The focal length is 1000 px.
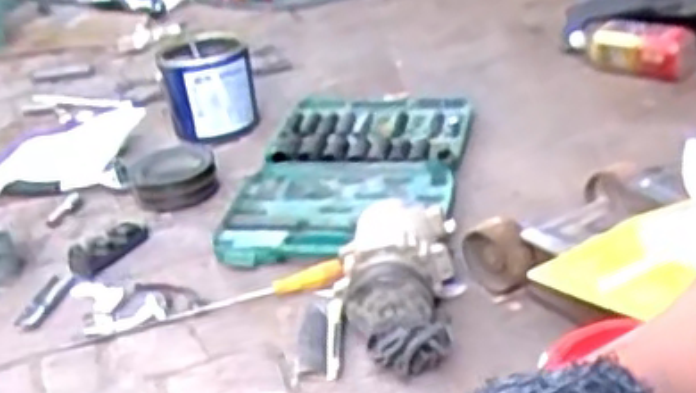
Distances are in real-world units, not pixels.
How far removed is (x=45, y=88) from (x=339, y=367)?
35.74 inches

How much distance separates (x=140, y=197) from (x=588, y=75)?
834 millimetres

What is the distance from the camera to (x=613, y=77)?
178.0 centimetres

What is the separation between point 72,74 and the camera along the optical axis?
1817mm

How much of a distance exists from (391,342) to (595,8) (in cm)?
92.3

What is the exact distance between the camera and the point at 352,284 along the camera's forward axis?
115.4cm

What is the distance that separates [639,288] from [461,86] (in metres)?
0.778

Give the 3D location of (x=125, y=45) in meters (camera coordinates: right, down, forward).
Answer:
(-0.423, -0.287, 1.894)

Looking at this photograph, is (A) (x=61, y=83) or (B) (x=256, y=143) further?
(A) (x=61, y=83)

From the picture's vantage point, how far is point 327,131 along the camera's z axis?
157.6 cm

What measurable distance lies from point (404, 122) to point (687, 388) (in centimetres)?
133.9

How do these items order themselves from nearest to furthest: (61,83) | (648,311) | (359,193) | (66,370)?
(648,311) < (66,370) < (359,193) < (61,83)

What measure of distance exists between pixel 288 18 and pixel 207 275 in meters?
0.876

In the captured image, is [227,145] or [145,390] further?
[227,145]

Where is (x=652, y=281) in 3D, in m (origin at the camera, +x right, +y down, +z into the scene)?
(0.315, 0.088, 1.059)

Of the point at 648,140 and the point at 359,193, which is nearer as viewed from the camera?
the point at 359,193

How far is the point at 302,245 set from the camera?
1.299 m

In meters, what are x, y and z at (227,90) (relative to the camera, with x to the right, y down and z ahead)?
(-0.190, -0.168, 1.578)

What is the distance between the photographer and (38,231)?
1.391 metres

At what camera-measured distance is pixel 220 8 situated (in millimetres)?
2045

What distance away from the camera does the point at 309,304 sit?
1.242 meters

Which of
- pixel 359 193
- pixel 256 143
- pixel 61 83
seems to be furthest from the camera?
pixel 61 83

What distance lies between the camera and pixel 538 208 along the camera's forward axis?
4.797 feet
